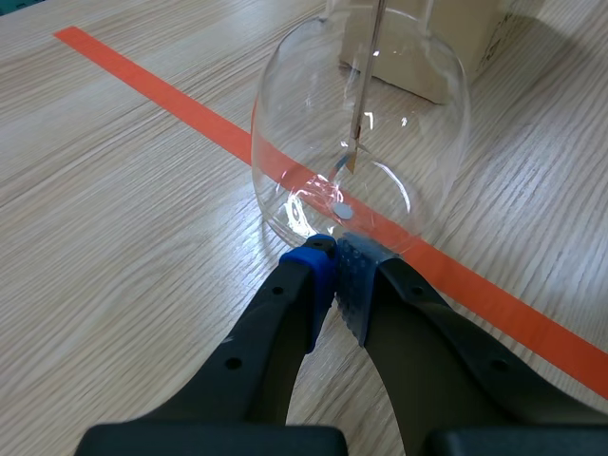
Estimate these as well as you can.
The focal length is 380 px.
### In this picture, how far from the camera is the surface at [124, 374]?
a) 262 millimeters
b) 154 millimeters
b

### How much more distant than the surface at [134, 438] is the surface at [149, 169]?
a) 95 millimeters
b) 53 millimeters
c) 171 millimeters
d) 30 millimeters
c

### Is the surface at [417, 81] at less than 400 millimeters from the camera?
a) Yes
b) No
a

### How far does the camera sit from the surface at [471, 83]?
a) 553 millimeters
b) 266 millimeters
b

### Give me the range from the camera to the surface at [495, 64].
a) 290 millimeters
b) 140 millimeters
a

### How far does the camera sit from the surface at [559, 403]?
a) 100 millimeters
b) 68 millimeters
b

